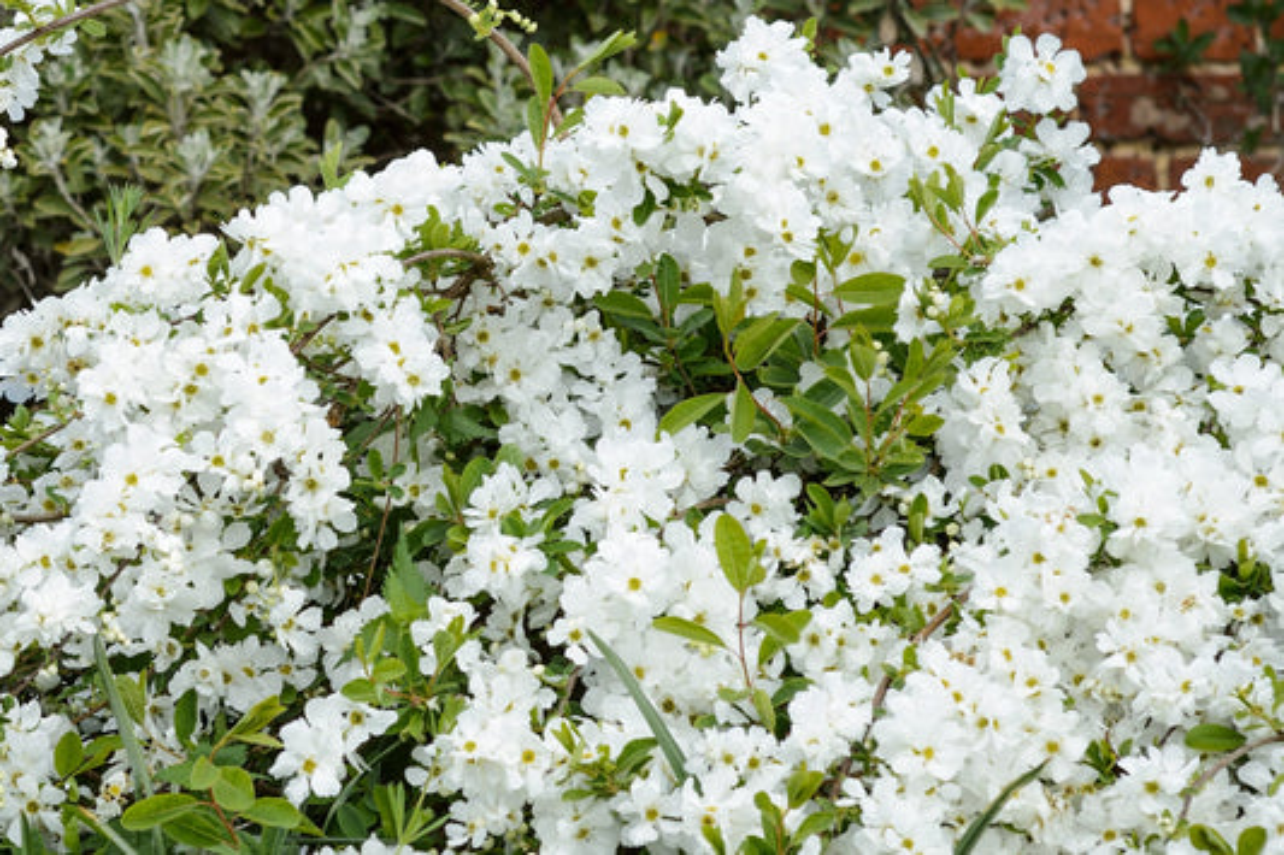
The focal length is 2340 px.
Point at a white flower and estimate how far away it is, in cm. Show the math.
Location: (1039, 75)
Opposite edges: (1003, 66), (1082, 80)
Apparent span = √((1082 - 1003)² + (80 - 66)²) = 80 px
Physical span ≈ 4.2 cm
Depth = focal length · physical span / apparent span = 2340 · 4.2 / 80 = 122.8 cm
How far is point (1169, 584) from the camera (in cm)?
102.4
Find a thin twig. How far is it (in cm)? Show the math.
Location: (887, 682)
Opposite edges: (829, 791), (964, 591)
Apparent span = √((964 - 829)² + (791 - 591)²) = 241 px
Physical span ≈ 10.7 cm
Depth = focal length · physical span / apparent span = 2340 · 10.7 / 241 = 103.9 cm
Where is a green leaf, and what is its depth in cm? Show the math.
Location: (121, 718)
Opposite edges: (95, 637), (150, 793)
Apparent span = √((150 - 95)² + (793 - 637)²) = 165 px
Physical span ≈ 7.1 cm
Depth = focal length · physical span / apparent span = 2340 · 7.1 / 165 = 100.7 cm
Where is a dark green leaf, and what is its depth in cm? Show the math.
Location: (644, 709)
Opposite edges: (591, 629), (697, 788)
Apparent span = √((697 - 591)² + (788 - 629)²) = 191 px
Physical span ≈ 8.0 cm
Depth = focal length · physical span / apparent span = 2340 · 8.0 / 191 = 98.0 cm
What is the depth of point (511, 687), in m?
1.016
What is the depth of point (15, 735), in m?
1.033
